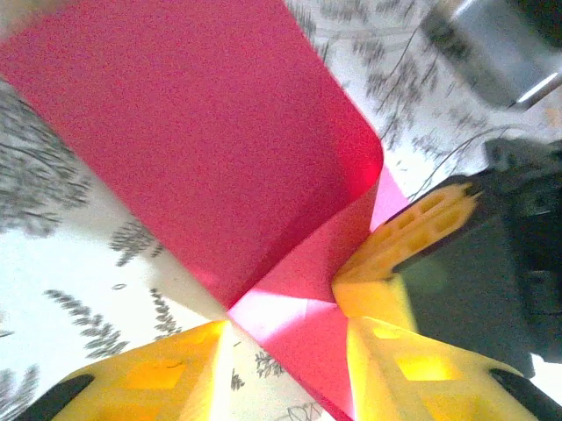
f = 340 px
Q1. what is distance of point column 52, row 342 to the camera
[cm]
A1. approx. 9.8cm

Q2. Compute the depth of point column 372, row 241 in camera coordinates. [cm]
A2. approx. 14.5cm

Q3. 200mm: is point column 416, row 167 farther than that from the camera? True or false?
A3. false

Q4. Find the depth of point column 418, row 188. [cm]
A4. approx. 16.7cm

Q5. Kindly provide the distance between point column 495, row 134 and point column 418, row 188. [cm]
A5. approx. 7.2cm

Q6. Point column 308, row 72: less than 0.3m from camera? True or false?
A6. true

